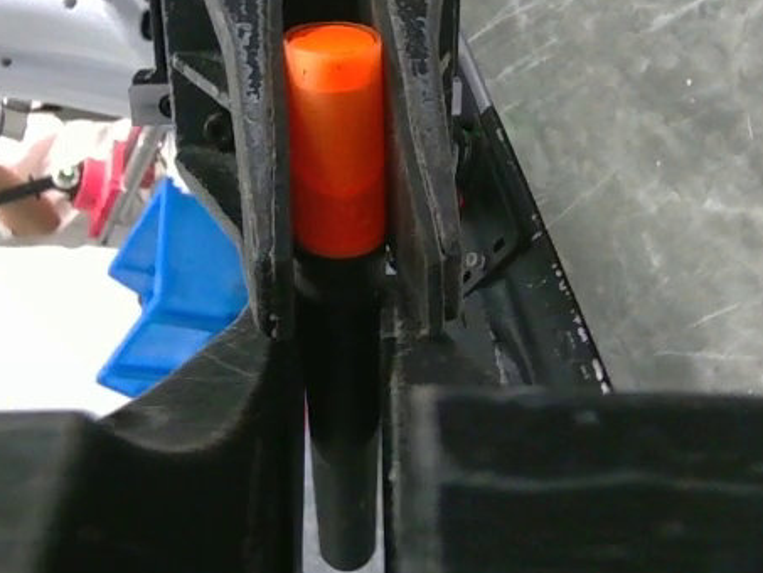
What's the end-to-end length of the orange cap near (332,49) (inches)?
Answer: 1.4 inches
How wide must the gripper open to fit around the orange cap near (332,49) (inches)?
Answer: 0.6 inches
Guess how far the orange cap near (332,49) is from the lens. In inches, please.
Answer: 4.2 inches
